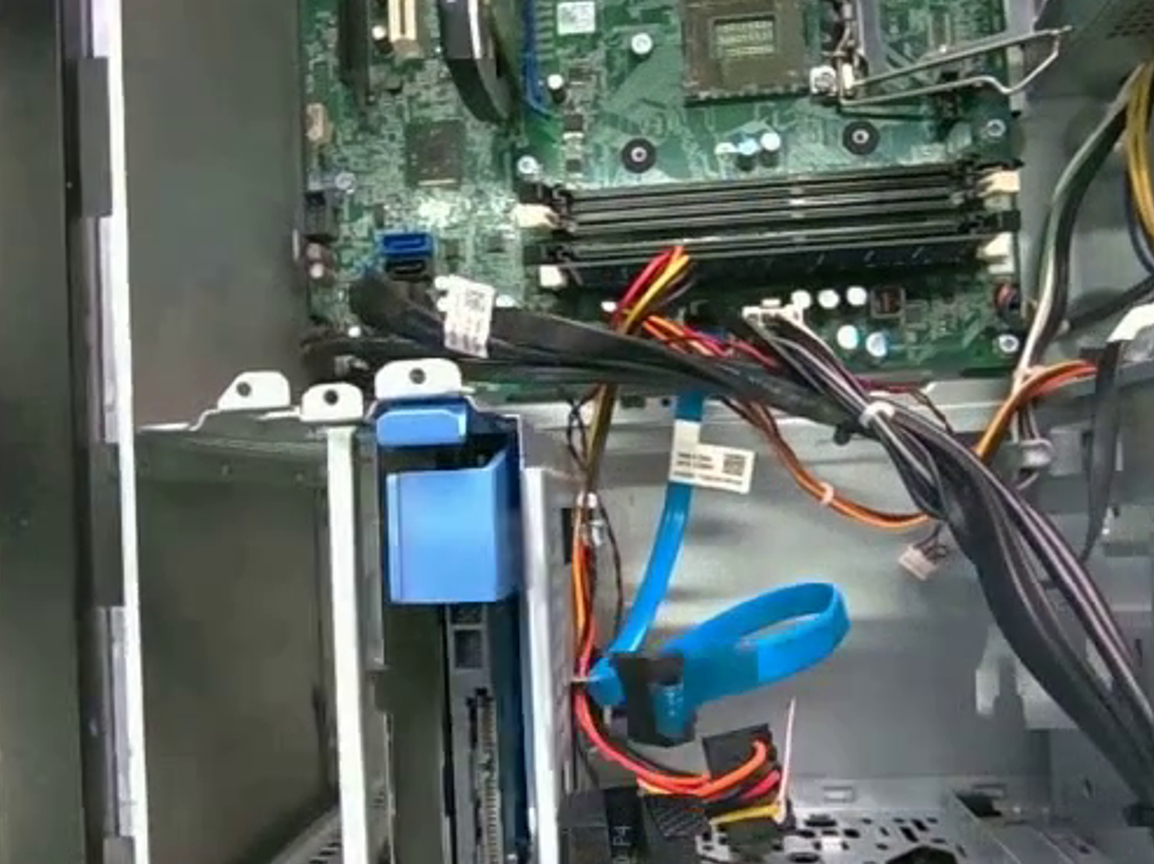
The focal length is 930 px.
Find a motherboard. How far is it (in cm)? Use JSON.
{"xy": [558, 94], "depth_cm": 31.8}
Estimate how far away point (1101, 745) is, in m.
0.196
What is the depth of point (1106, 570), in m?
0.241
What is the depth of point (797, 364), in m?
0.257
